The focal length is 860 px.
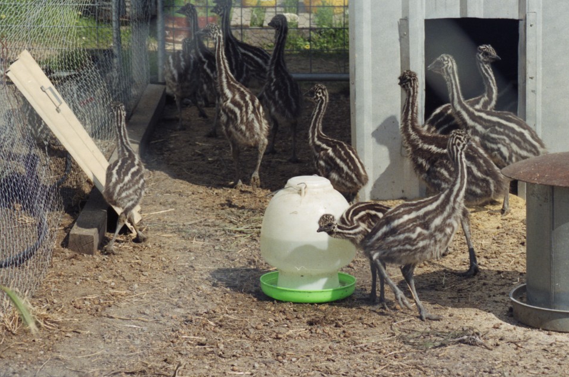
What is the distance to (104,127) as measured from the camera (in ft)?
30.3

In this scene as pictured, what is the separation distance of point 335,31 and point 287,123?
3.66 meters

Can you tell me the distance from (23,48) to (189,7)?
4.68m

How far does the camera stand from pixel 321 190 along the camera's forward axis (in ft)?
21.7

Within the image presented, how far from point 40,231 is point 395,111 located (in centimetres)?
369

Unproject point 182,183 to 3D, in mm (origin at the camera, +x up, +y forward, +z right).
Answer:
(54, 9641, -1130)

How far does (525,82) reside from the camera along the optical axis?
8.56m

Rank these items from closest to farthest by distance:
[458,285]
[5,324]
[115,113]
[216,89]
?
[5,324]
[458,285]
[115,113]
[216,89]

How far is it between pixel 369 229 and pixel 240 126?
338cm

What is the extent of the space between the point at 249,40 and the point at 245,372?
30.7 ft

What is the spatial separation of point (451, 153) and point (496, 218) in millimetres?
2142

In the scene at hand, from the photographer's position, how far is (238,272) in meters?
7.23

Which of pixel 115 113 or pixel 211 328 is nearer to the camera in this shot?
pixel 211 328

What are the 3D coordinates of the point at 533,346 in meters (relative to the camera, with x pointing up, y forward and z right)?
(-1.02, 5.55, 1.61)

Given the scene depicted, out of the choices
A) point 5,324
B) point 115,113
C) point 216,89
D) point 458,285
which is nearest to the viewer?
point 5,324

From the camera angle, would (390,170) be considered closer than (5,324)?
No

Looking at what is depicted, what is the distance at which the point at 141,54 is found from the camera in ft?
38.7

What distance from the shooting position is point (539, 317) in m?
5.83

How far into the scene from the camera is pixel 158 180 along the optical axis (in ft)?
31.8

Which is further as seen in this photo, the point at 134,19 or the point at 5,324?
the point at 134,19

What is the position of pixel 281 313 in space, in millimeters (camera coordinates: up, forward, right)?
(-908, 6316, -19)

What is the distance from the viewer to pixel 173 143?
11.0m

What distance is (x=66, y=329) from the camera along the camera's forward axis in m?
5.86
